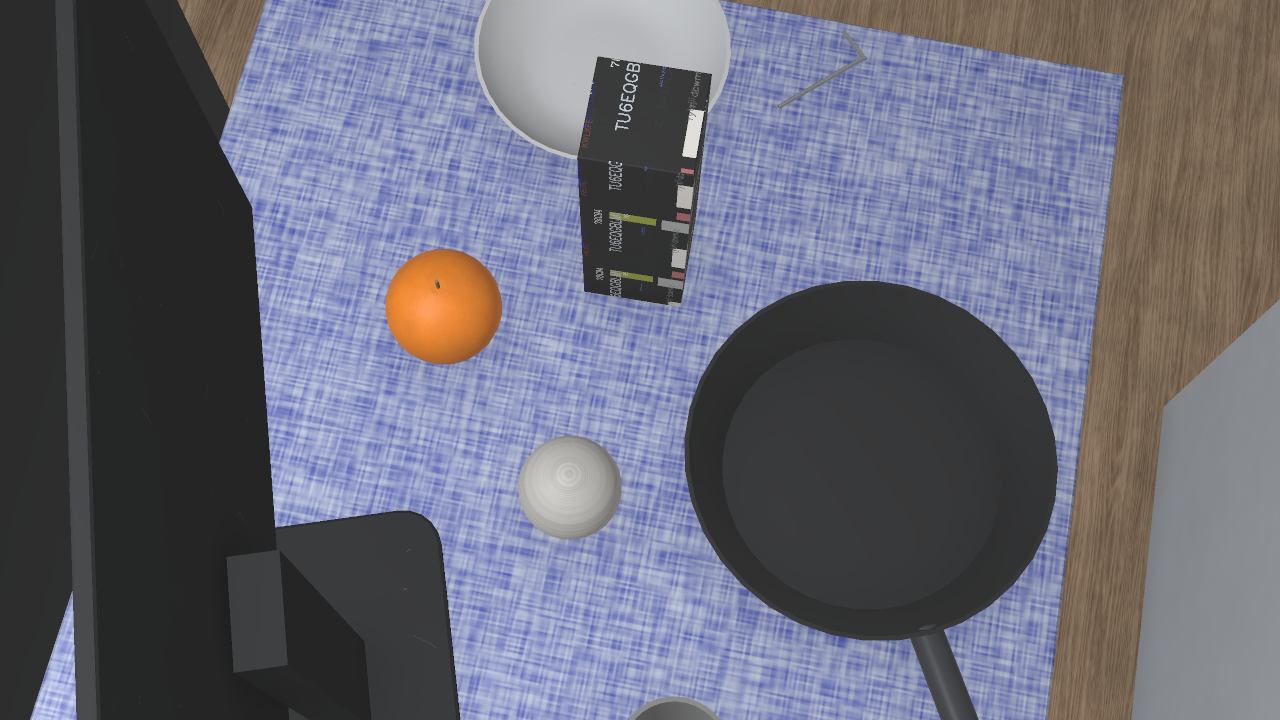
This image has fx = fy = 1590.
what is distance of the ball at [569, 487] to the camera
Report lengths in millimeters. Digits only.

989

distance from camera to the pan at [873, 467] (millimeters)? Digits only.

1060

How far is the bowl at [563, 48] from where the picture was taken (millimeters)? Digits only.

1161

